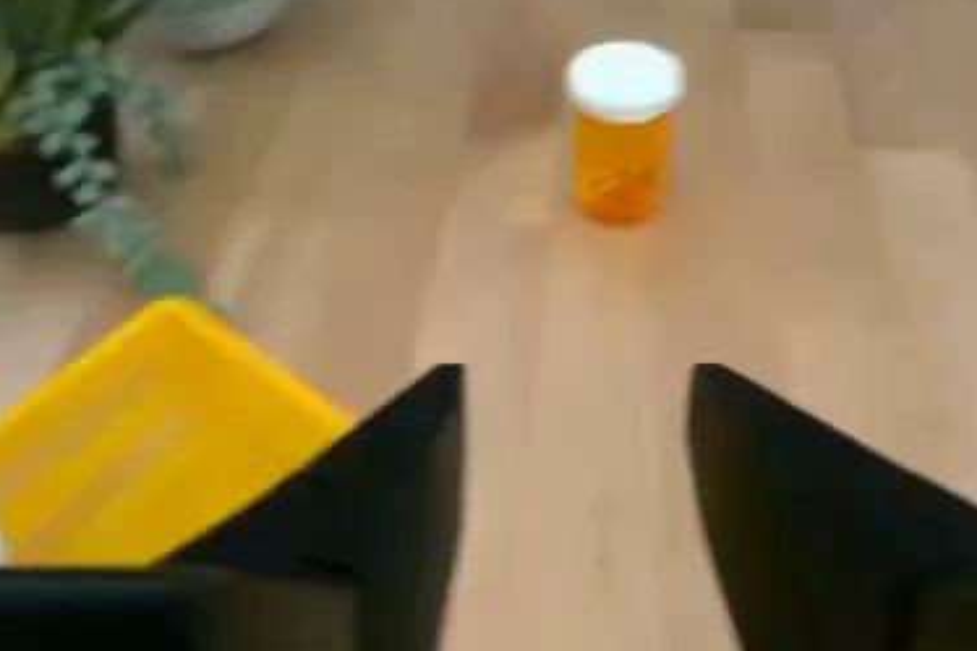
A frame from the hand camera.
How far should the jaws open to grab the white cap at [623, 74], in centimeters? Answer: 4 cm
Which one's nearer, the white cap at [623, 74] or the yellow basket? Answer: the yellow basket
